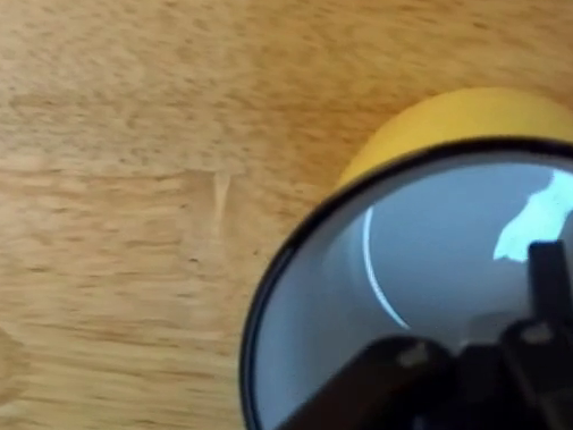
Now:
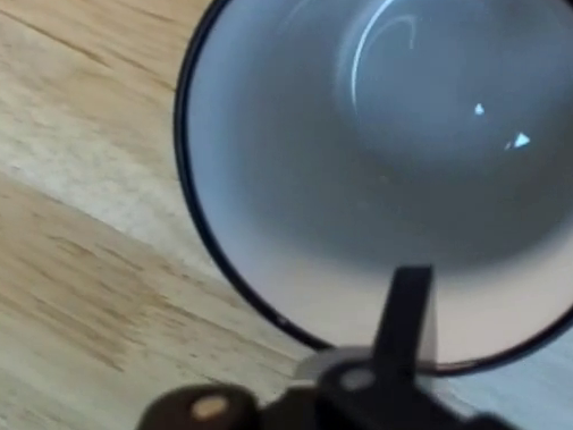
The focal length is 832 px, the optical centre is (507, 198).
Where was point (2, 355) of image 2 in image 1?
out of view
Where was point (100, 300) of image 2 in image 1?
out of view
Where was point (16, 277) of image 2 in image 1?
out of view
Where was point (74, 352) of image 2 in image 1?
out of view
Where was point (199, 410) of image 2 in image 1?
on the gripper
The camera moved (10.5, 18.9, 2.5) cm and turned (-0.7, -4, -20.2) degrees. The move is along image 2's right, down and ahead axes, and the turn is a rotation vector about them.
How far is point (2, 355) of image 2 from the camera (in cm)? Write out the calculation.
Match in image 1: out of view, so can't triangulate
Estimated depth ≈ 30.1 cm
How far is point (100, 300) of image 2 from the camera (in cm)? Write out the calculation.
Match in image 1: out of view, so can't triangulate
Estimated depth ≈ 28.8 cm
